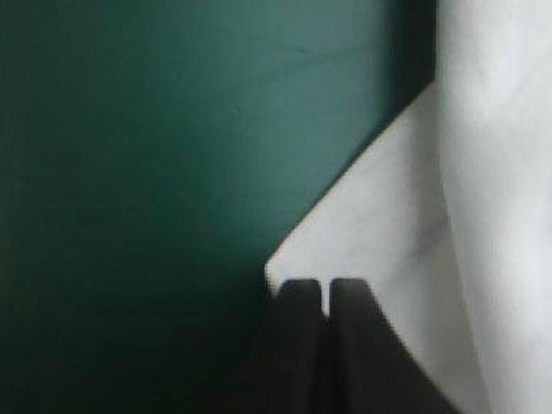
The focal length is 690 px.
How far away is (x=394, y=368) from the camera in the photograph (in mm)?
88

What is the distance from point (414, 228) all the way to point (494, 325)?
0.03 m

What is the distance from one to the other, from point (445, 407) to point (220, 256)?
67mm

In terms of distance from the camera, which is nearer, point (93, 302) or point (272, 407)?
point (272, 407)

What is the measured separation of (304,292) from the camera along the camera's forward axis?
11.1cm

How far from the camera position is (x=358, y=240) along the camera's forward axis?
14.0cm

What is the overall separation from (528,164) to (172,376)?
0.08 m

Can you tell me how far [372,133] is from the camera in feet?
0.46

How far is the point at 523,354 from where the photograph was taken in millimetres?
120

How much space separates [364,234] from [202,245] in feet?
0.10

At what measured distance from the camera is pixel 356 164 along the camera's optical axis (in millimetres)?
139

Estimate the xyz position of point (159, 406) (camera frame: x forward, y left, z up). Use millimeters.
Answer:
(139, 22, -38)

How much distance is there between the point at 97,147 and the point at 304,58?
0.143ft

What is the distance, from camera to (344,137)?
0.461 ft

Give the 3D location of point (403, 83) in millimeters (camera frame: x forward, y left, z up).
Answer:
(141, -26, 26)

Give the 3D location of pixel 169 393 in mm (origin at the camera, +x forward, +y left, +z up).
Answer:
(139, 20, -35)

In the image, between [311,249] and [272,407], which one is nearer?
[272,407]

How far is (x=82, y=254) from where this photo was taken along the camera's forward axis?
5.30 inches

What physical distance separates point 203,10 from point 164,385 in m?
0.07

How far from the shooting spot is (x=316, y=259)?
0.456ft

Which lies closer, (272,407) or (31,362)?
(272,407)
